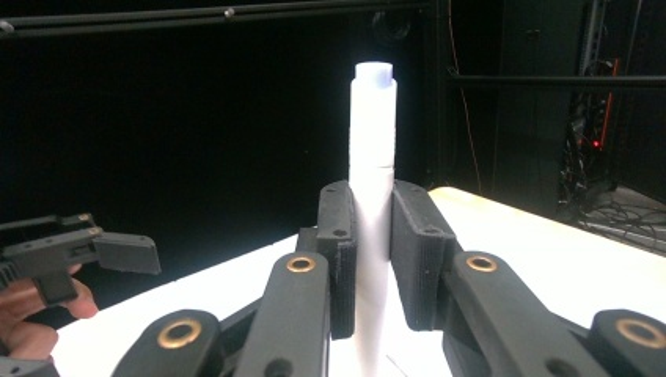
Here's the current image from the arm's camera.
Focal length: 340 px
the camera and pixel (660, 175) more than 0.6 meters apart?
Yes
Depth check: is pixel (437, 106) in front of pixel (319, 131) from the camera's point of view?
No
How far does pixel (570, 175) lie from the point of view of this shot? In meters, please. Reply in plain English.
About 1.62 meters from the camera.
